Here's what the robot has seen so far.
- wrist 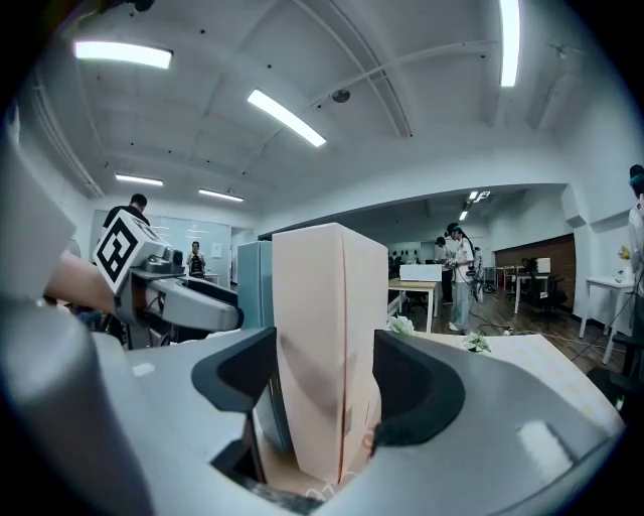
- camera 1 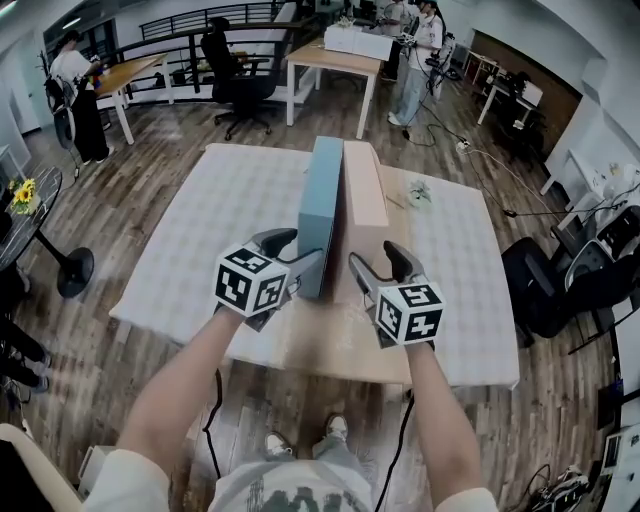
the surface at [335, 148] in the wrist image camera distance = 294 centimeters
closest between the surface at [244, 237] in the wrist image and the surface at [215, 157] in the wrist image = the surface at [215, 157] in the wrist image
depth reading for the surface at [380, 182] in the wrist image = 257 centimeters
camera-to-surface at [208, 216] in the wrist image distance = 410 centimeters
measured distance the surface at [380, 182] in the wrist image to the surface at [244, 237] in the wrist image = 494 centimeters
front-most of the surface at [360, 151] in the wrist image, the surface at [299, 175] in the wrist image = the surface at [360, 151] in the wrist image
